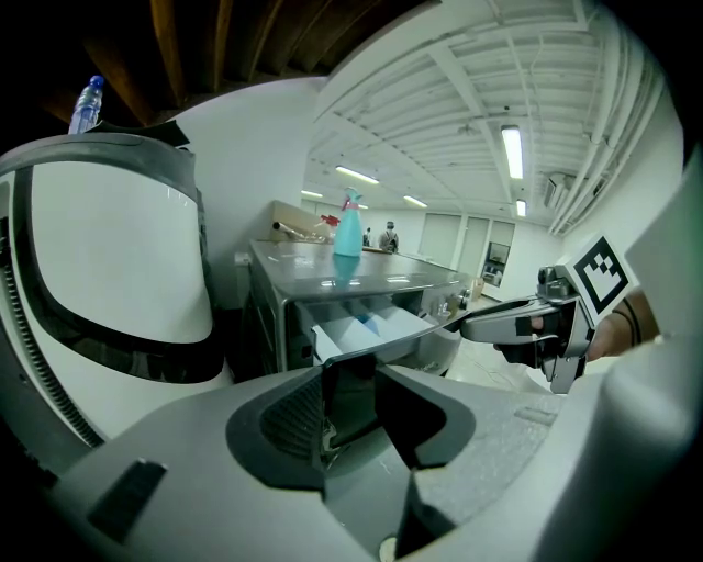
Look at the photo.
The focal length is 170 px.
The point at 233,220 has a depth from the camera of 4 feet.
Along the camera's viewing axis, the point at 368,212 is 19 feet out.
The camera is separated from the point at 484,357 by 6 feet.
The point at 234,263 lies at roughly 4 feet from the camera.
The estimated depth of the point at 286,160 from the camera is 4 feet.
Of the pair the point at 369,272 and the point at 341,277, the one farther out is the point at 369,272.
The distance of the point at 484,357 from the point at 233,220 is about 10 feet.
